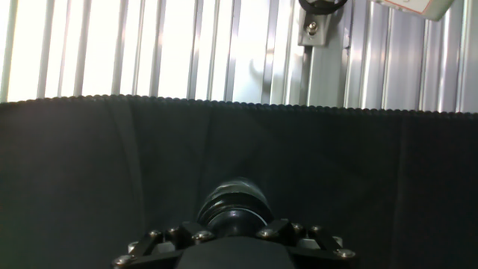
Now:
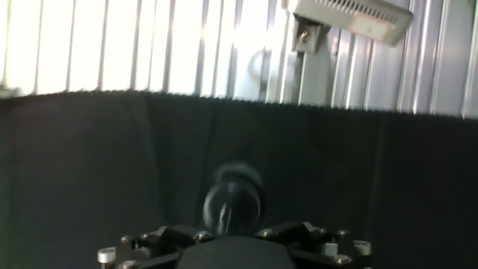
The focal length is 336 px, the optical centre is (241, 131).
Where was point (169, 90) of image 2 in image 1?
[158, 94]
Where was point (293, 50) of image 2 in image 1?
[299, 44]
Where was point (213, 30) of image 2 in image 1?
[207, 24]
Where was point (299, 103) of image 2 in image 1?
[309, 105]
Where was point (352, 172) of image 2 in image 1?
[372, 182]
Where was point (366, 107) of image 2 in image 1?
[385, 109]
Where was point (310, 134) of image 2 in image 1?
[322, 140]
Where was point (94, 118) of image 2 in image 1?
[72, 129]
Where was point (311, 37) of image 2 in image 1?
[319, 29]
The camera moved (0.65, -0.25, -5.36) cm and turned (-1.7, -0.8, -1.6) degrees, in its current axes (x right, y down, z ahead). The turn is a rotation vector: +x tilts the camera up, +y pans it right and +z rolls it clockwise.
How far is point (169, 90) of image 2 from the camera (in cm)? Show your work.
Match in image 1: (158, 94)
Lens distortion: small
Without the rotation = (158, 94) rotated by (1.7, 0.8, 1.6) degrees = (164, 82)
Disparity in y = 82 - 90 = -8 px, too small to triangulate
Depth by eye ≈ 40.9 cm
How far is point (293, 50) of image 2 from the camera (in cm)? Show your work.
Match in image 1: (299, 44)
Lens distortion: small
Without the rotation = (299, 44) rotated by (1.7, 0.8, 1.6) degrees = (307, 35)
Disparity in y = 35 - 50 = -15 px
Pixels from centre = 35 - 131 = -96 px
Depth = (focal length * move down - pixels from centre * move ahead) / disparity = (336 * (-0.25) - (-96) * (-5.36)) / (-15) = (-84 - 514.56) / (-15) = -598.56 / (-15) = 39.9 cm
